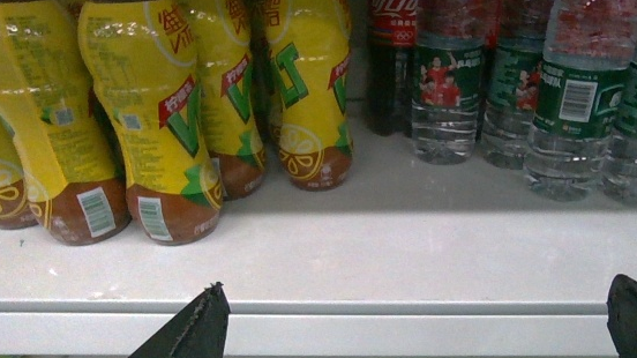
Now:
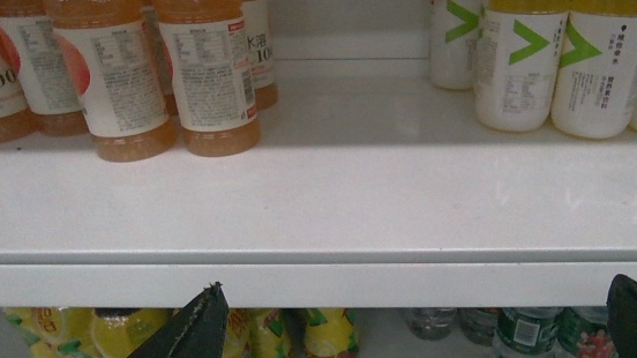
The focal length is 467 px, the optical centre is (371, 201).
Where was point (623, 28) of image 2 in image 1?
out of view
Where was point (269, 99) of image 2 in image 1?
out of view
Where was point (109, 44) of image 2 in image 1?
out of view
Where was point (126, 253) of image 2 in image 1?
out of view
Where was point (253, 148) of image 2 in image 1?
out of view
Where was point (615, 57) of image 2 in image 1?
out of view
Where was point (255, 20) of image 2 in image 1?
out of view
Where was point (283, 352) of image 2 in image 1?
[251, 150]
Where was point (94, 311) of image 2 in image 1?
out of view
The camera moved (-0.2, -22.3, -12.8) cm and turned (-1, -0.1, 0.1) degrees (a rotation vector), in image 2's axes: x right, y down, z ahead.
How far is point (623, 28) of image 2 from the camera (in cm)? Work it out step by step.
Match in image 1: out of view, so can't triangulate
Depth by eye ~ 34.4 cm
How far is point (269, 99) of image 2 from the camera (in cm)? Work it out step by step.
Match in image 1: out of view, so can't triangulate
Depth by eye ~ 48.2 cm
